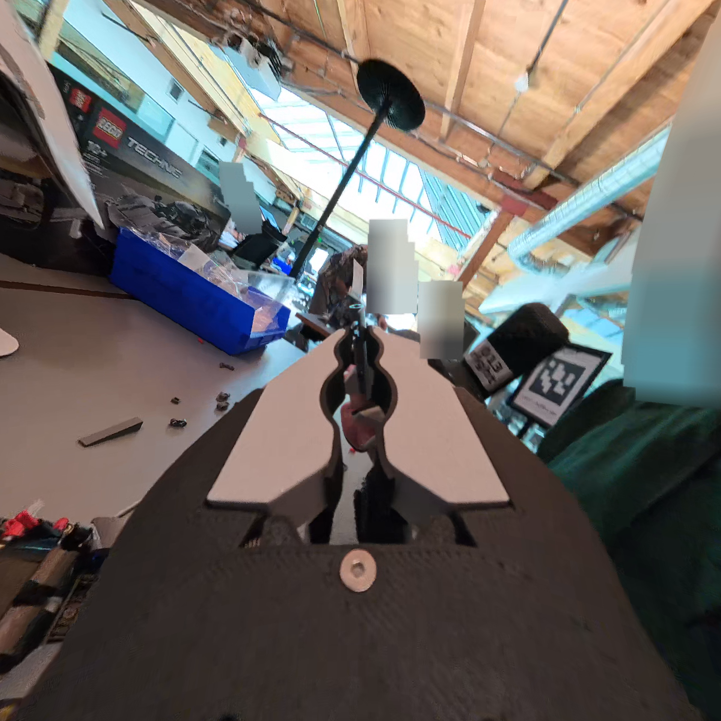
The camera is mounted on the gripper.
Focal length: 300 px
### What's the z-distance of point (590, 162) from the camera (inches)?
124.0 in

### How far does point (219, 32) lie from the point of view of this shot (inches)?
156.9 in

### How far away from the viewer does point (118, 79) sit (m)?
4.999 m

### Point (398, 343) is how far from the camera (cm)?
11.6 cm

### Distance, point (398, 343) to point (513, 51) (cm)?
391.8 cm

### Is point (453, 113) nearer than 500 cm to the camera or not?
Yes

